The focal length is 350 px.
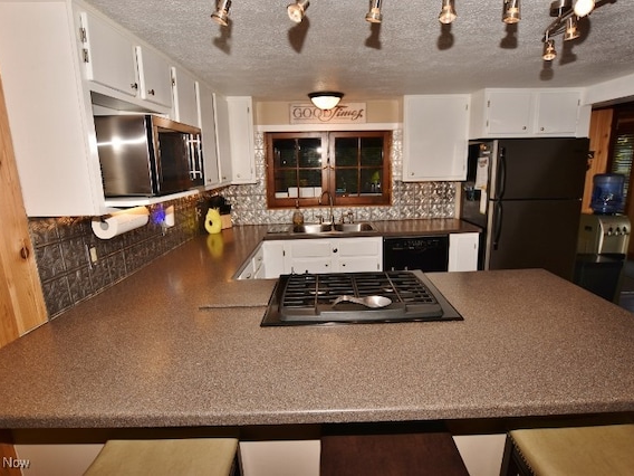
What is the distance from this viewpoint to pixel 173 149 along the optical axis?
1813 mm

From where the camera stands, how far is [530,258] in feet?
10.6

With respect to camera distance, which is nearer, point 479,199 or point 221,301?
point 221,301

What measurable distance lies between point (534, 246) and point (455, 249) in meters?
0.69

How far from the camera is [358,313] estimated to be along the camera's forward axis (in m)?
1.40

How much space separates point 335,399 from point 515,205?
2.89 meters

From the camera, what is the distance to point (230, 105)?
3350mm

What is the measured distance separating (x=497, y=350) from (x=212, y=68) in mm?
2300

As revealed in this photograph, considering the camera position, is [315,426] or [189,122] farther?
[189,122]

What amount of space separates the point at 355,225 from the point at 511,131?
1700 millimetres

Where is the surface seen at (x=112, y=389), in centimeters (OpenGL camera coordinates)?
(-59, -44, -104)

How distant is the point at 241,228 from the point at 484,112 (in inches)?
101

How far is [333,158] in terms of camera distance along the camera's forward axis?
381cm

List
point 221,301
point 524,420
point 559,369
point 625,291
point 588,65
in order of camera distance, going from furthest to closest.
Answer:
point 625,291, point 588,65, point 221,301, point 524,420, point 559,369

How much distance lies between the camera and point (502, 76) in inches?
105

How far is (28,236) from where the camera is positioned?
1446 mm

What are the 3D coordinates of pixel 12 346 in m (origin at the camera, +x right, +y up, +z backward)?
(-1.08, -0.39, -1.29)

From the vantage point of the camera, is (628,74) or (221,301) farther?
(628,74)

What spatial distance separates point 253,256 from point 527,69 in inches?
95.2

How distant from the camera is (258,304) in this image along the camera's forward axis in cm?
161

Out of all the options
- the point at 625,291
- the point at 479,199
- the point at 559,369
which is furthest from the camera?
the point at 625,291

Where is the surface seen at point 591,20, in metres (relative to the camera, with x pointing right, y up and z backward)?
(1.28, 1.01, -1.61)

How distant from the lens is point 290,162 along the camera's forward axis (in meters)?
3.85
